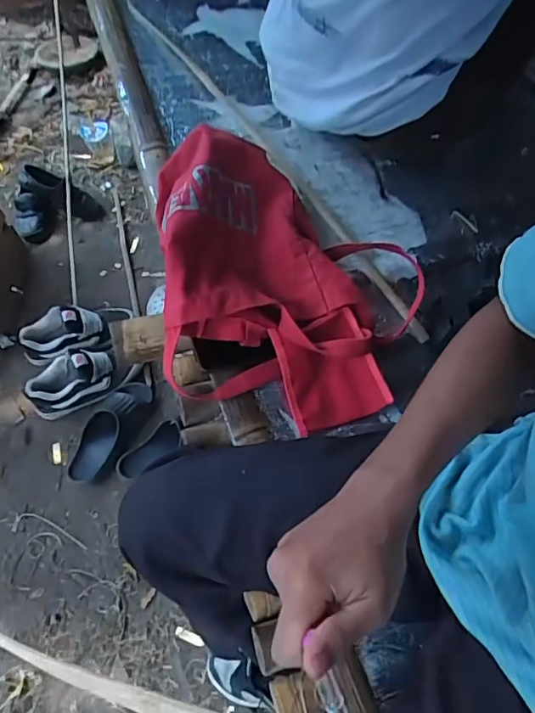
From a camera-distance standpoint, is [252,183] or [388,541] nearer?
[388,541]

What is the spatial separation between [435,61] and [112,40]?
2.046 feet

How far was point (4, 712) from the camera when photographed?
0.909m

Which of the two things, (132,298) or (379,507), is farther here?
(132,298)

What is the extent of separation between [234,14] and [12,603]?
125.1cm

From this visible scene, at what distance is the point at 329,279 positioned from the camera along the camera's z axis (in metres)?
0.705

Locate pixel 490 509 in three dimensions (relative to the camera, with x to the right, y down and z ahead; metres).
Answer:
(0.199, 0.137, 0.465)

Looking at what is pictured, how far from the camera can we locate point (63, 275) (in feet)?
5.055

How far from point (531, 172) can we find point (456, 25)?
39.6 centimetres

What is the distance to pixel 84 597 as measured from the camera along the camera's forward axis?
39.95 inches

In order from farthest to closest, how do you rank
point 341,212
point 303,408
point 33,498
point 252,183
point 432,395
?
1. point 33,498
2. point 341,212
3. point 252,183
4. point 303,408
5. point 432,395

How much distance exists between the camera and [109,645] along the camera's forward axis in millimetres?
967

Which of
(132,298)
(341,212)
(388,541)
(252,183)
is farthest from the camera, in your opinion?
(132,298)

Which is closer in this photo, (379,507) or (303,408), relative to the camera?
(379,507)

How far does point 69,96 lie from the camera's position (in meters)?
1.977

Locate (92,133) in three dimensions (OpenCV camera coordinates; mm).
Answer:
(-568, -726, 1699)

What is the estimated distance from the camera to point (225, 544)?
0.513 meters

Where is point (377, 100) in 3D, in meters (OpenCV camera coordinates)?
(0.160, -0.372, 0.757)

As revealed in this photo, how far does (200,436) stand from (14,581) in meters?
0.675

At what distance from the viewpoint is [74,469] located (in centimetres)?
111.5

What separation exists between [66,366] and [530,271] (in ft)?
3.520

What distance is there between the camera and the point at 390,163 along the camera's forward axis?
2.942 ft
